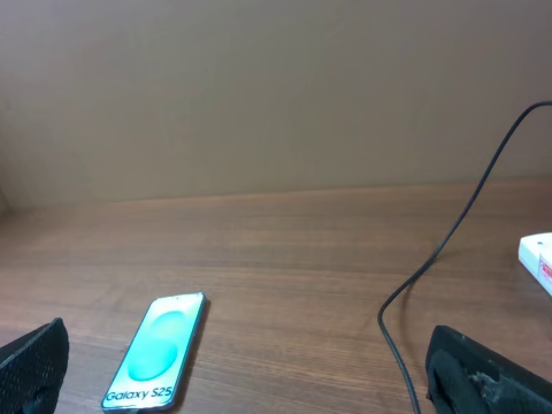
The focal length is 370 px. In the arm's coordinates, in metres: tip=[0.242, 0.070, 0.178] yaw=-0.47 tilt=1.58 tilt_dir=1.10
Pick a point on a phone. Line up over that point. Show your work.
Phone: pixel (143, 389)
Spot straight below the gripper: below the picture
Offset right in the picture ≈ -0.137 m
Offset up in the picture ≈ 0.156 m
Picture right, in the arm's axes = (cos(yaw), sin(yaw)) = (cos(-0.47), sin(-0.47)) = (0.892, -0.453)
Picture up, in the arm's axes = (-sin(yaw), cos(yaw)) = (0.453, 0.892)
Move = offset right × picture right + offset up × picture up = -0.137 × (0.892, -0.453) + 0.156 × (0.453, 0.892) = (-0.052, 0.201) m
Target = tip + move = (0.242, 0.070) + (-0.052, 0.201) = (0.190, 0.271) m
Length of the move = √((-0.052)² + 0.201²) = 0.208 m
Lined up to begin with (within 0.02 m)? 0.208 ≥ 0.02, so no
